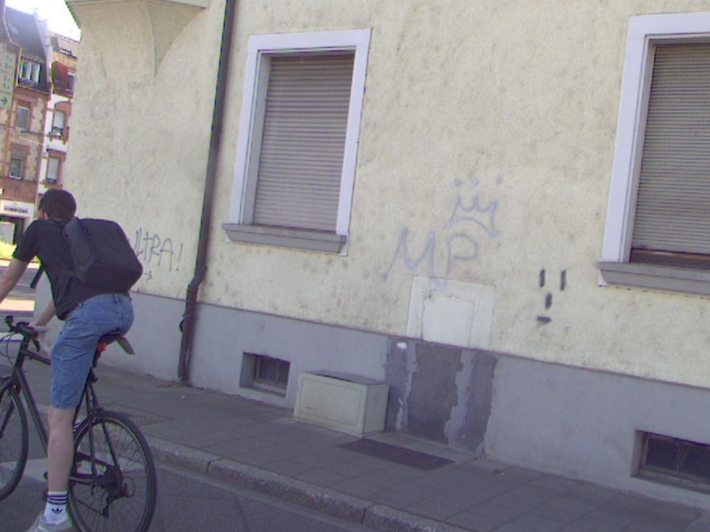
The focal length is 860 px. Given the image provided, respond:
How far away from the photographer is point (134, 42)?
984 centimetres

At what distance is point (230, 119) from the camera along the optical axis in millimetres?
9114

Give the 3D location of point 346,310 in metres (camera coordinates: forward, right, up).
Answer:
(8.12, -0.07, -0.41)

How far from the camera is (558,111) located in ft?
23.1

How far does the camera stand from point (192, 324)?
355 inches

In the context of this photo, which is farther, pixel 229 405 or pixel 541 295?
pixel 229 405

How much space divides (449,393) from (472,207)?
1573mm

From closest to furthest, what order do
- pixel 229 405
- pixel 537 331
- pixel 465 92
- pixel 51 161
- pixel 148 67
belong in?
pixel 537 331 → pixel 465 92 → pixel 229 405 → pixel 148 67 → pixel 51 161

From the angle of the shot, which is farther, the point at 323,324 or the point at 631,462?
the point at 323,324

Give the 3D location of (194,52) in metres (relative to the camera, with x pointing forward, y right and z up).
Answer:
(9.47, -1.74, 2.24)

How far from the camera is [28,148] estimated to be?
66797mm

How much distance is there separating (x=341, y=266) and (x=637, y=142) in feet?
9.69

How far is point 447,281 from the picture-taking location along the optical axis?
7514mm

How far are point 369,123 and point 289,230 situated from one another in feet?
4.48

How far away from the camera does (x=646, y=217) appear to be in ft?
22.2

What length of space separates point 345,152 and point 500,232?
1.83 meters

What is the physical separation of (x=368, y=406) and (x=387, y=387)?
0.30m

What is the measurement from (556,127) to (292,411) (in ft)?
11.6

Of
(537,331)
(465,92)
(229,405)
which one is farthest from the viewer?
(229,405)

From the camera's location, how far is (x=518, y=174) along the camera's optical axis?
7220 mm

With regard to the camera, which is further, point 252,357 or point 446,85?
point 252,357

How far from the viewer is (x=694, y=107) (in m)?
6.60

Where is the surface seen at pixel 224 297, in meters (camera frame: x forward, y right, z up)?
(9.00, -1.36, -0.32)
